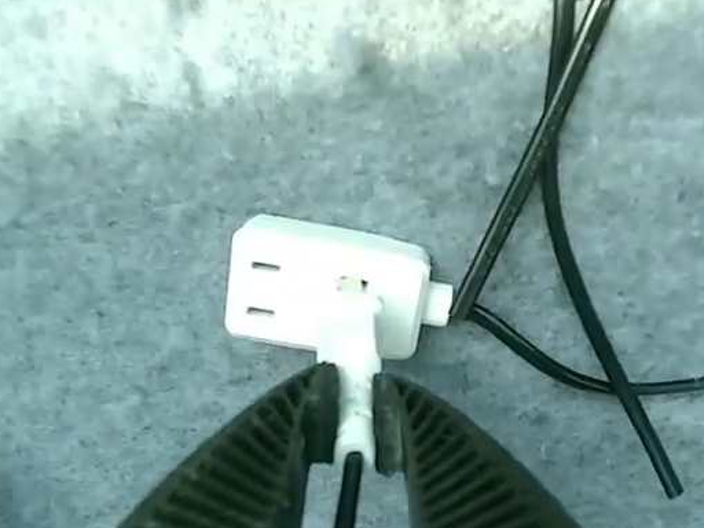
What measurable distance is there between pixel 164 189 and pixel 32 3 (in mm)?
52

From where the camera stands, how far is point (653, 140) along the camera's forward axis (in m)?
0.145

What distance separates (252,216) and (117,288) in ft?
0.151

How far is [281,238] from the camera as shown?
155 mm

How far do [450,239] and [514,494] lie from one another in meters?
0.083

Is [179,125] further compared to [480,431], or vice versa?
[179,125]

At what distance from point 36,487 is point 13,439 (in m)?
0.019

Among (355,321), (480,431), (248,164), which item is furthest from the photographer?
(248,164)

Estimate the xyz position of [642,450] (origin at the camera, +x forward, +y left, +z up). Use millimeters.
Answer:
(176, -85, -55)

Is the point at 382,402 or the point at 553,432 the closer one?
the point at 382,402

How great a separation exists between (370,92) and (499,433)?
0.341 ft

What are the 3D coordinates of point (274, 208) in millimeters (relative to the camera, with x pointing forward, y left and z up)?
(166, 20, 15)

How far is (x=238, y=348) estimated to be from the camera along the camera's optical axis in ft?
0.600

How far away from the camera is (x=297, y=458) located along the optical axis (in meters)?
0.101

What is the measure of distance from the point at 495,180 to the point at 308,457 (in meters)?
0.083

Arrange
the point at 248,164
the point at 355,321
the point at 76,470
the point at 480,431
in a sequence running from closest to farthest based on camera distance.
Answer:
the point at 480,431 < the point at 355,321 < the point at 248,164 < the point at 76,470

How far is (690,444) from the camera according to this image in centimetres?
17.4

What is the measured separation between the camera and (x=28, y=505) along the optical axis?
0.704 ft

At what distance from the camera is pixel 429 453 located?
10.3 centimetres

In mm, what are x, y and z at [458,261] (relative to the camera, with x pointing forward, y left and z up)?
(164, -28, 1)

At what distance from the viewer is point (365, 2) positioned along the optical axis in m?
0.145

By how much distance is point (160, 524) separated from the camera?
3.37 inches

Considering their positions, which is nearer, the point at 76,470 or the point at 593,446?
the point at 593,446
